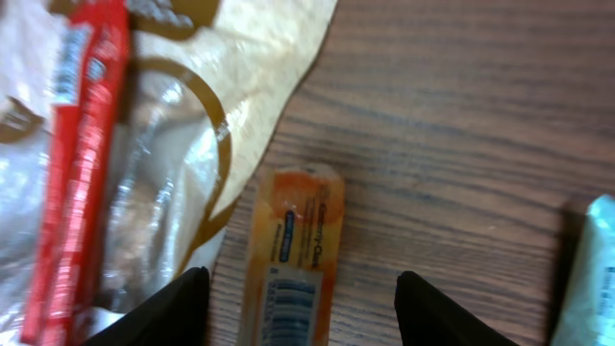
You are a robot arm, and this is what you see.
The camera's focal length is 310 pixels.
What is the forward (approach-axis) distance from the jaw tips to the barcode @ (75, 39)? Roughly is fine. Say it as you would aloud.
Five centimetres.

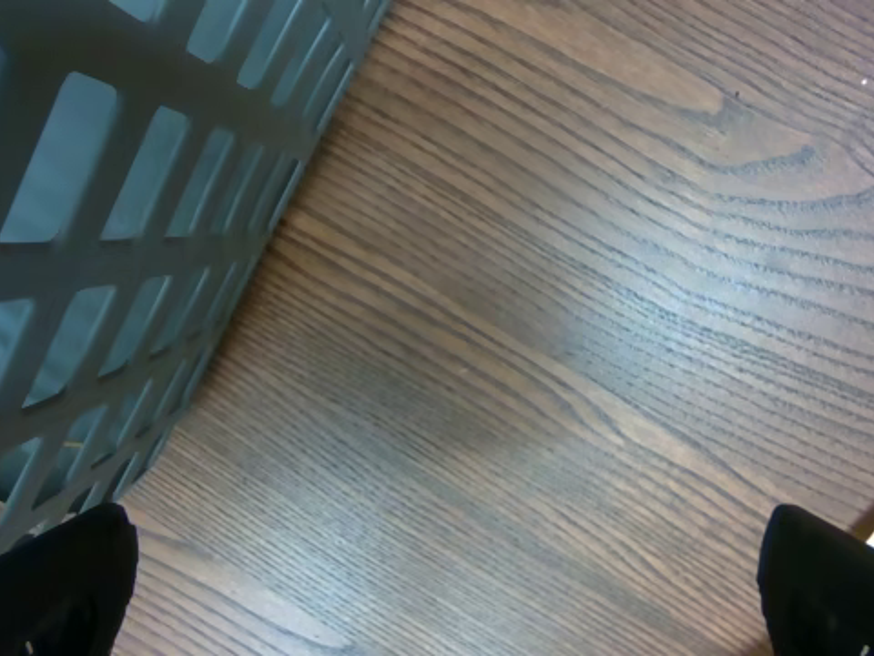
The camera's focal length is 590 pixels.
What is the forward (approach-axis) distance from the jaw tips to the grey basket @ (26, 381)? Roughly is fine. Say it as you would aloud.
Two centimetres.

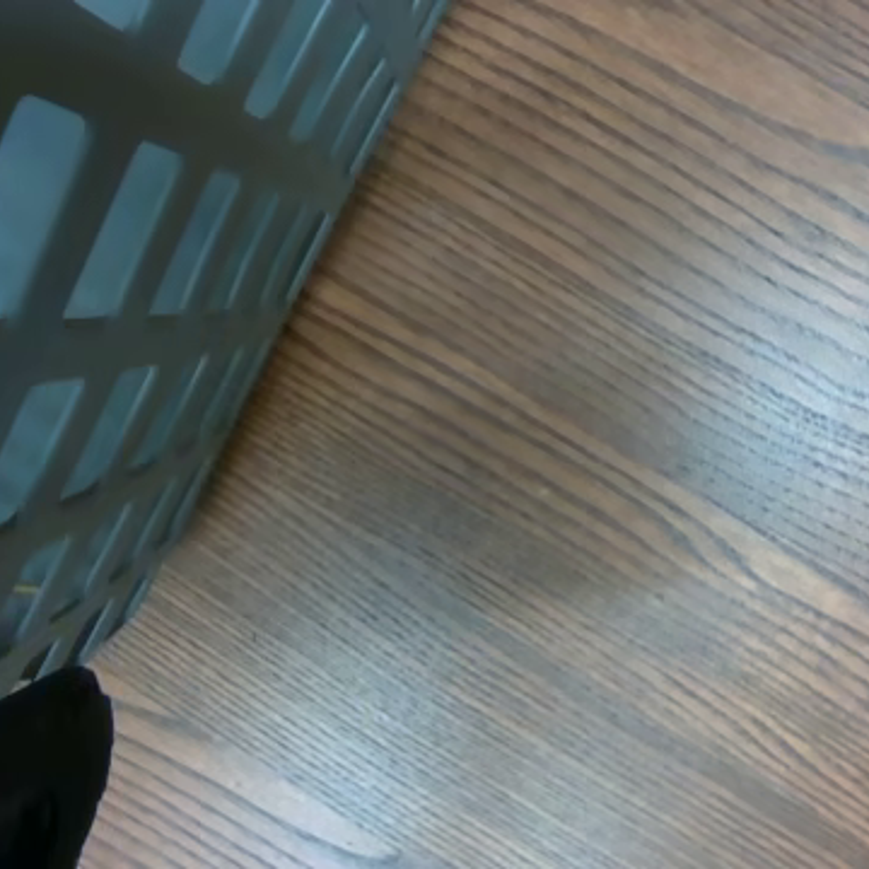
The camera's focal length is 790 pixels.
What is the forward (approach-axis) distance from the jaw tips to the grey basket @ (100, 129)? Roughly is fine. Say it as you would aloud.
Three centimetres.

